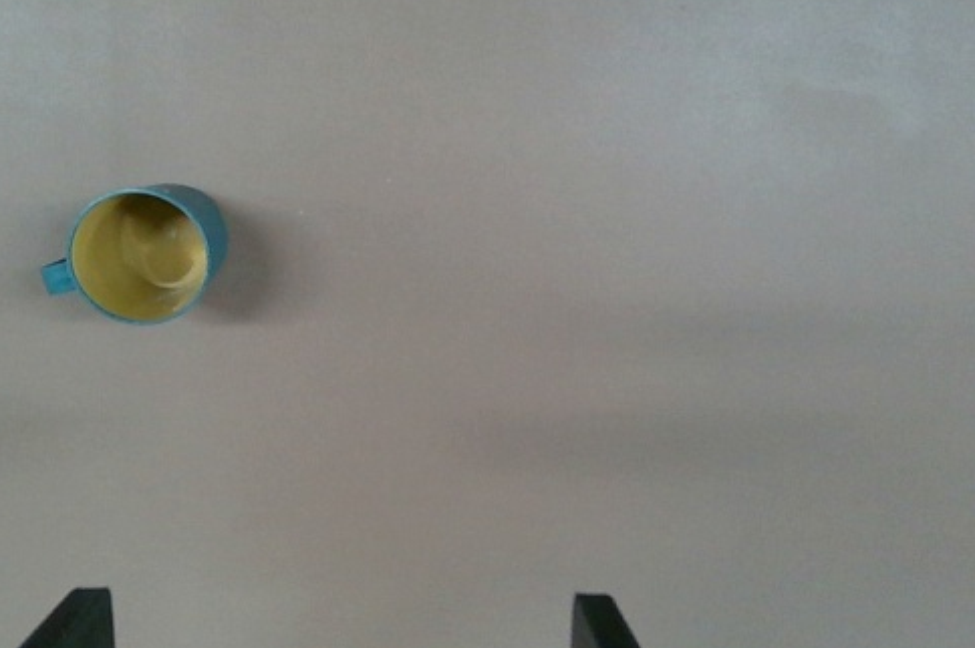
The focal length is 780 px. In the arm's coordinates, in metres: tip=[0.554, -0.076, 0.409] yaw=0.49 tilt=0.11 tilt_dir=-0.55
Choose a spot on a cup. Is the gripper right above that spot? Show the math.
Cup: at (148, 244)
Going straight down, the gripper lands at: (348, 290)
Gap right in the image: about -0.141 m
Gap up in the image: about 0.035 m
Image right, in the arm's axes = (cos(yaw), sin(yaw)) = (cos(0.49), sin(0.49)) = (0.882, 0.471)
Image up, in the arm's axes = (-sin(yaw), cos(yaw)) = (-0.471, 0.882)
Move = gap right * image right + gap up * image up = -0.141 * (0.882, 0.471) + 0.035 * (-0.471, 0.882) = (-0.141, -0.036) m
Target = tip + move = (0.554, -0.076) + (-0.141, -0.036) = (0.413, -0.112) m
Length of the move = sqrt((-0.141)^2 + (-0.036)^2) = 0.146 m
Lined up (within 0.02 m)? 0.146 >= 0.02, so no
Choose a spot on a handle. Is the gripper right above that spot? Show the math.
Handle: at (59, 282)
Going straight down, the gripper lands at: (348, 290)
Gap right in the image: about -0.176 m
Gap up in the image: about 0.021 m
Image right, in the arm's axes = (cos(yaw), sin(yaw)) = (cos(0.49), sin(0.49)) = (0.882, 0.471)
Image up, in the arm's axes = (-sin(yaw), cos(yaw)) = (-0.471, 0.882)
Move = gap right * image right + gap up * image up = -0.176 * (0.882, 0.471) + 0.021 * (-0.471, 0.882) = (-0.165, -0.064) m
Target = tip + move = (0.554, -0.076) + (-0.165, -0.064) = (0.389, -0.140) m
Length of the move = sqrt((-0.165)^2 + (-0.064)^2) = 0.177 m
Lined up (within 0.02 m)? 0.177 >= 0.02, so no
